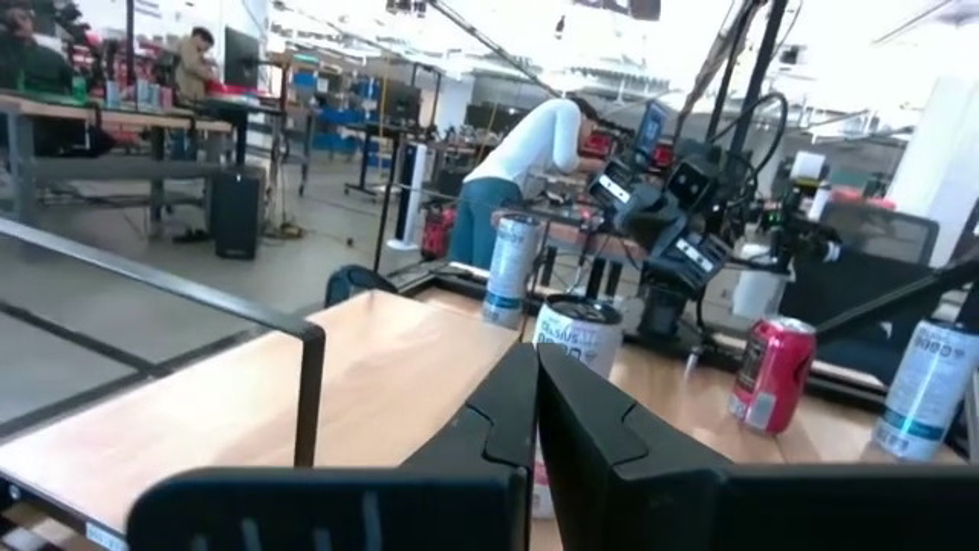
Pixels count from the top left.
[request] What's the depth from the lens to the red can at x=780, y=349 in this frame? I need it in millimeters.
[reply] 517 millimeters
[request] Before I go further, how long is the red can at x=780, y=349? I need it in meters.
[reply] 0.125 meters
